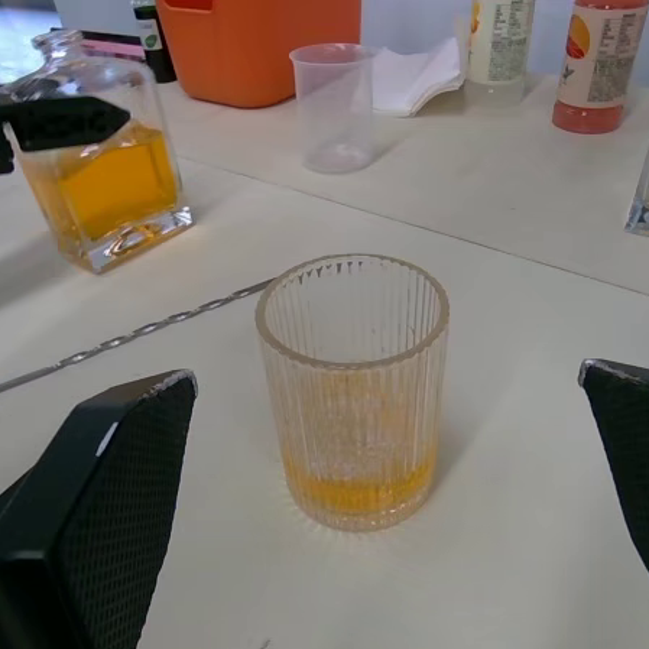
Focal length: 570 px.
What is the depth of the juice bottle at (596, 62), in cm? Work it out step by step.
Actual span ~ 5.8 cm
Opposite edges: (566, 55), (631, 71)
Span in the image = sqrt((631 - 566)**2 + (71 - 55)**2) = 67 px
Depth = focal length * actual span / span in the image = 570 * 5.8 / 67 = 49.3 cm
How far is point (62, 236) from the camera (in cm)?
38.3
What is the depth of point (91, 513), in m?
0.063
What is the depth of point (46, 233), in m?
0.442
